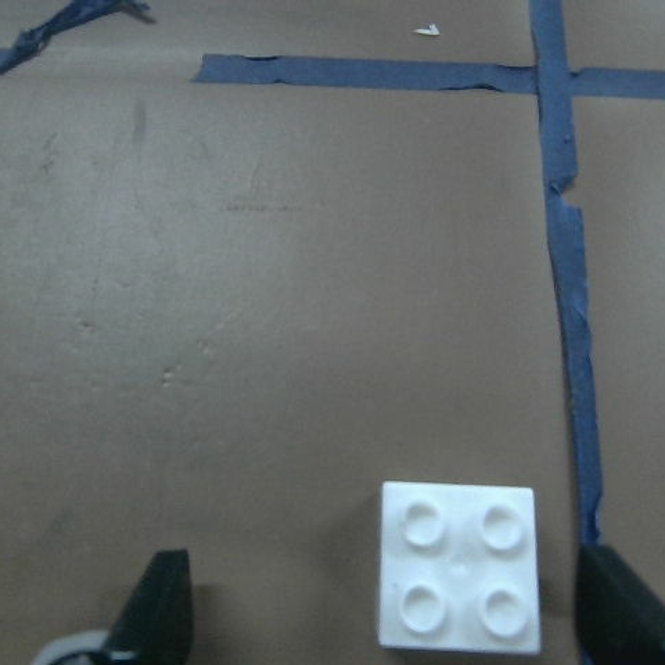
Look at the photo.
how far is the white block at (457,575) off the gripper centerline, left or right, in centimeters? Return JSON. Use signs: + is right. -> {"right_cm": 1.4}
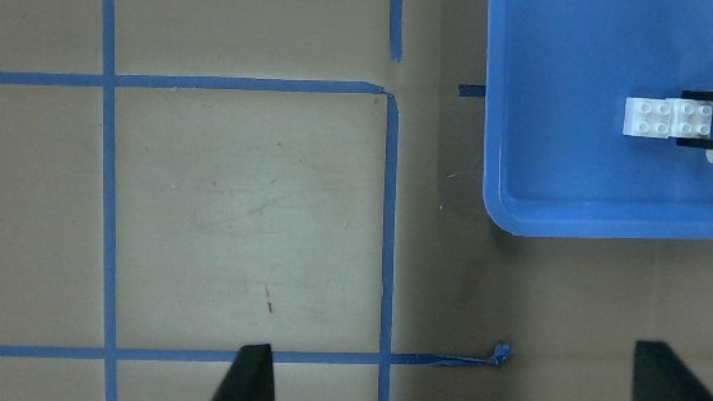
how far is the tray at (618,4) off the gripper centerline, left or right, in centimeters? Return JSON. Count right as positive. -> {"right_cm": 16.2}
